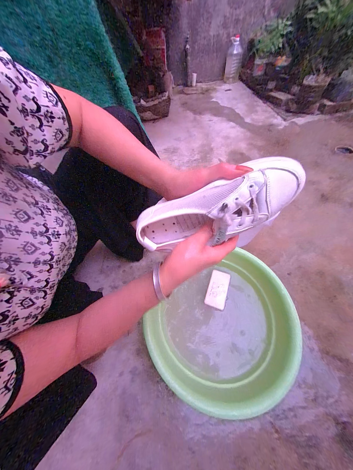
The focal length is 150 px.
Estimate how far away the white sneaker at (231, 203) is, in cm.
20.5
